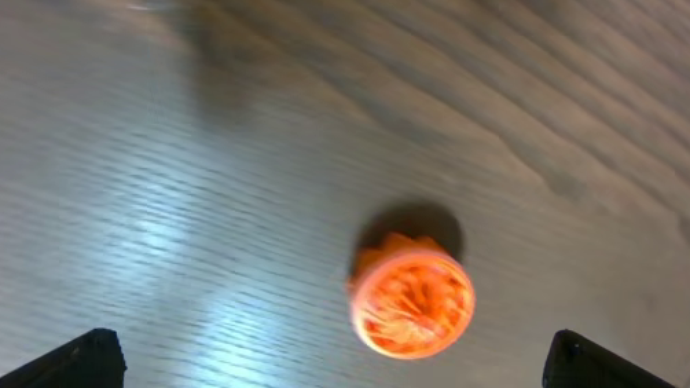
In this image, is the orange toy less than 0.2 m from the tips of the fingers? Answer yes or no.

Yes

